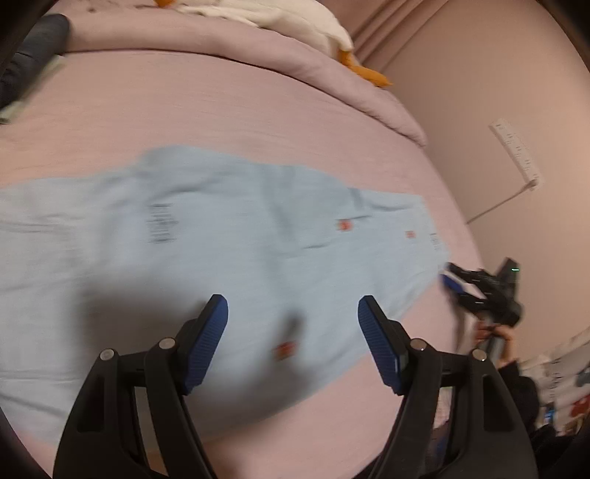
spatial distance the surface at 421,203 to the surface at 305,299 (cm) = 37.6
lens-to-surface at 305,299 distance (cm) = 17.7
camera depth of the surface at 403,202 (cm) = 36.3
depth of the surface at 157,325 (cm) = 11.4
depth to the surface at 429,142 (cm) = 96.0
